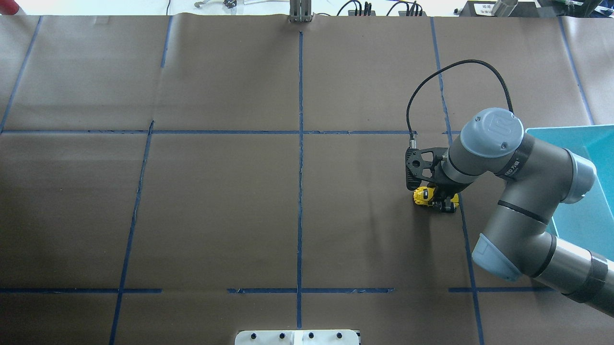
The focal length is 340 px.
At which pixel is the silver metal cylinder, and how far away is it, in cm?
(501, 8), 107.6 cm
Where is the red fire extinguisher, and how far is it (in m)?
(7, 7), 1.142 m
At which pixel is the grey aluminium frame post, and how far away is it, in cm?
(300, 11), 99.1 cm
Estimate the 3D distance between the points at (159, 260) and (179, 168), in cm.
22.8
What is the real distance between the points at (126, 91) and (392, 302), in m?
0.886
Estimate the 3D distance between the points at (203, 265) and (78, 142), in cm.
48.0
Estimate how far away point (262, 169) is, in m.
0.860
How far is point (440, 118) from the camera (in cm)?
91.7
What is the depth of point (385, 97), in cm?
93.9
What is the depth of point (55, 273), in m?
0.763
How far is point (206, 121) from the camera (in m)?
0.903
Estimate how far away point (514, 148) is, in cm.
49.8
